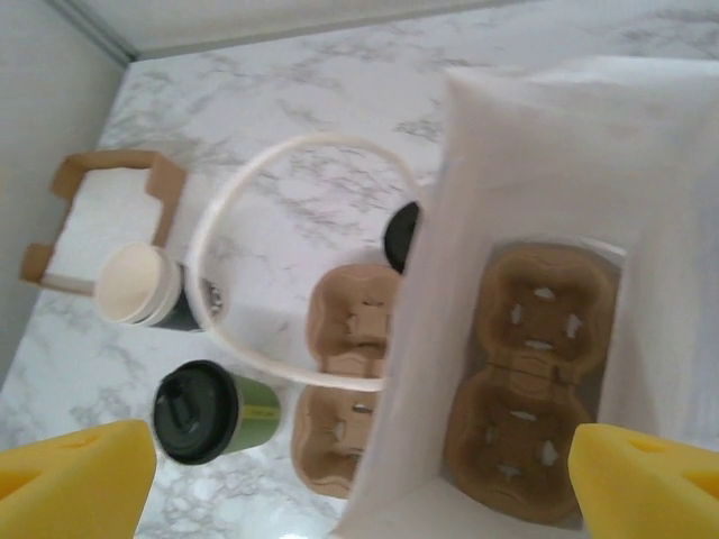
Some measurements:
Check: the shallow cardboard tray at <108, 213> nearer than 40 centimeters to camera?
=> No
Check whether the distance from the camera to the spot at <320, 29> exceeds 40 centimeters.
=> Yes
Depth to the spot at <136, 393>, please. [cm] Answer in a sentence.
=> It's about 56.3 centimeters away.
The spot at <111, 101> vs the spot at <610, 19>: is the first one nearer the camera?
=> No
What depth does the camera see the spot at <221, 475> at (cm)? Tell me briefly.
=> Around 48.2 centimeters.
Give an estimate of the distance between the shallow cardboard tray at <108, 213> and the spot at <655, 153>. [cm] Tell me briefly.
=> Close to 69.4 centimeters.
